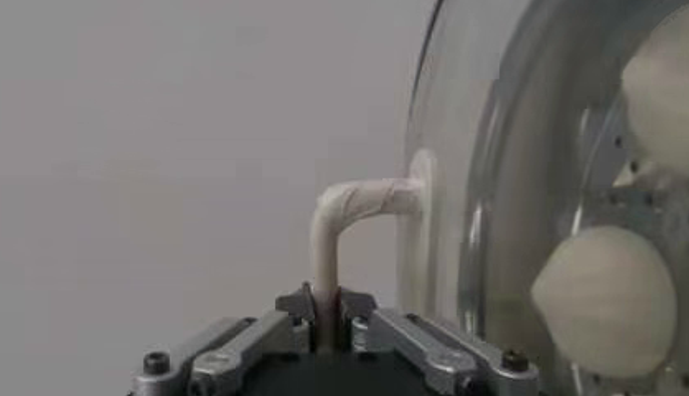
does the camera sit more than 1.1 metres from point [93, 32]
no
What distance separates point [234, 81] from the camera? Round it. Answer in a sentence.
That's 0.51 metres.
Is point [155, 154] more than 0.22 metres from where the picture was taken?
yes
